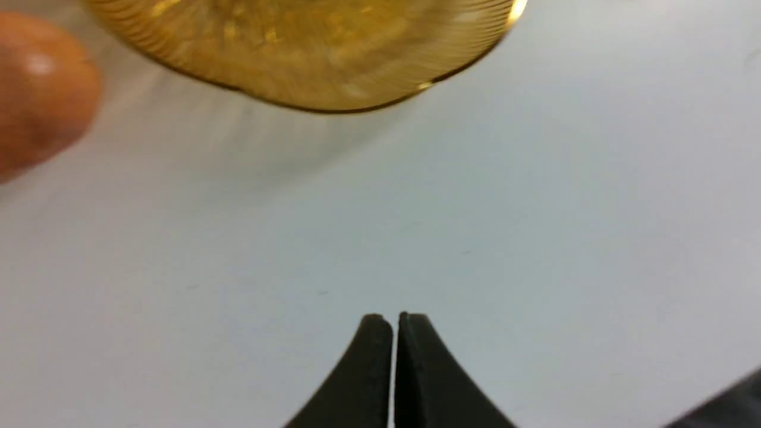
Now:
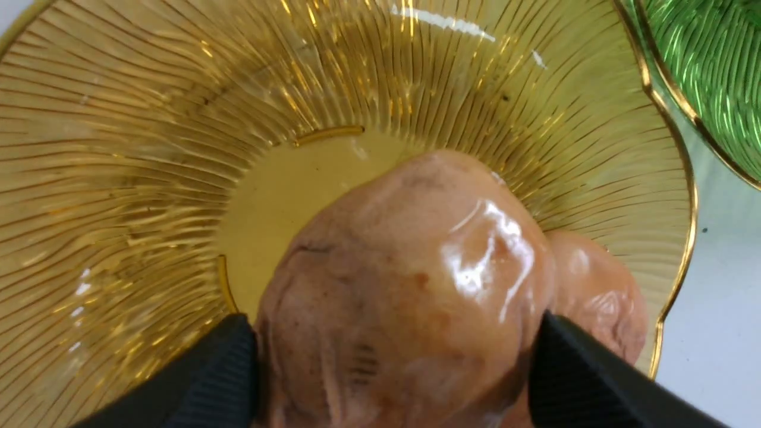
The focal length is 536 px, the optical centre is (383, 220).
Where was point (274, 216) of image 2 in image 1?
out of view
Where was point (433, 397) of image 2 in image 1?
out of view
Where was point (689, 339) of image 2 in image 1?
[724, 35]
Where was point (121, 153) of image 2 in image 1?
out of view
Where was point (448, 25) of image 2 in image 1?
out of view
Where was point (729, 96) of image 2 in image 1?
out of view
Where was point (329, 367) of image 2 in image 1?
out of view
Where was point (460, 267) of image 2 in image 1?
out of view
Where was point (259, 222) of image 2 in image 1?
out of view
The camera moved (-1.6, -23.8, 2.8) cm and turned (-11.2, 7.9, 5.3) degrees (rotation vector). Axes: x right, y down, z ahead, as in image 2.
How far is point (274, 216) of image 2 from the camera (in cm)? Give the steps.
Same point in image 1: out of view, so can't triangulate
Depth: about 19.8 cm
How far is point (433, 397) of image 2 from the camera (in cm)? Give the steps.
Same point in image 1: out of view, so can't triangulate
Depth: about 9.8 cm
